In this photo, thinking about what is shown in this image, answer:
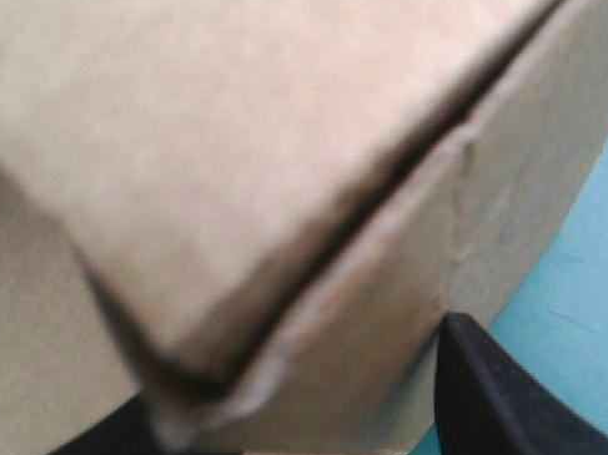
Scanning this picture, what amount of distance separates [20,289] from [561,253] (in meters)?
0.223

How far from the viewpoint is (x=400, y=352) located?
10.8 centimetres

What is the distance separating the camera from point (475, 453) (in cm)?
9.5

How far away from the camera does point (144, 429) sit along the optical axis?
8.0 centimetres

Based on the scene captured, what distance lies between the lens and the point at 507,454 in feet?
0.257

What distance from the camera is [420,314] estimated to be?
0.337 feet

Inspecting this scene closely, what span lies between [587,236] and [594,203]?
0.013 meters

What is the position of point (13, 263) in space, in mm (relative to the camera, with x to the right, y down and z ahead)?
(-127, 15, 281)

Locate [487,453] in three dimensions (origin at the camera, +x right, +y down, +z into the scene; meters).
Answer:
(0.026, 0.032, 0.088)

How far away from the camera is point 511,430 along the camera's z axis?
0.079m

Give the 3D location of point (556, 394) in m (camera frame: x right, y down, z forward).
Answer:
(0.088, 0.058, 0.215)

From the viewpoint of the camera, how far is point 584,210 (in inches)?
8.88

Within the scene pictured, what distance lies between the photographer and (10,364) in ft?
0.886

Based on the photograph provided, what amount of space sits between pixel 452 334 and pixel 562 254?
0.137 m

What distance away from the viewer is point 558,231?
22.6 cm
